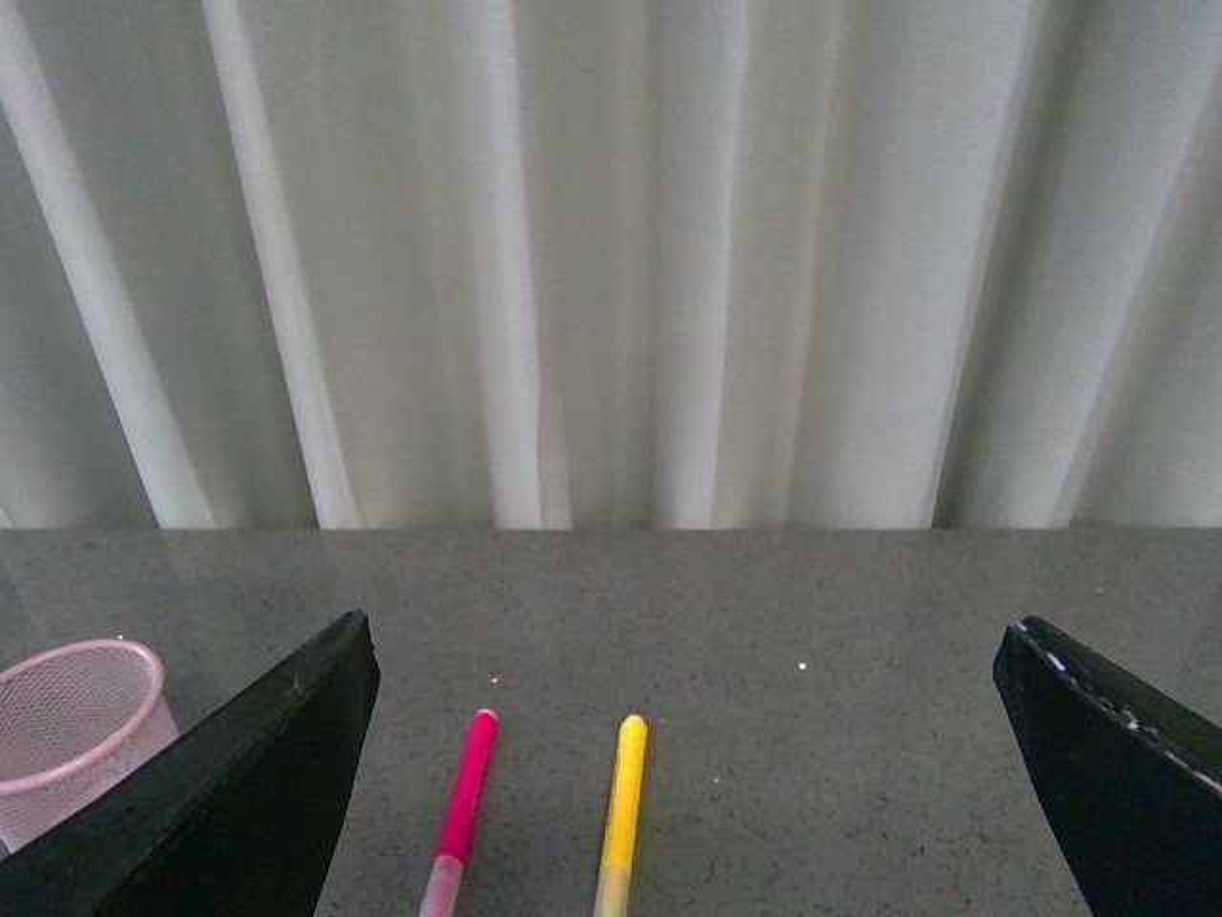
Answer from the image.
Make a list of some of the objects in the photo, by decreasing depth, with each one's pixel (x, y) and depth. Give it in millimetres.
white curtain: [264, 262]; 525 mm
pink marker: [459, 826]; 388 mm
yellow marker: [619, 843]; 379 mm
pink cup: [77, 719]; 372 mm

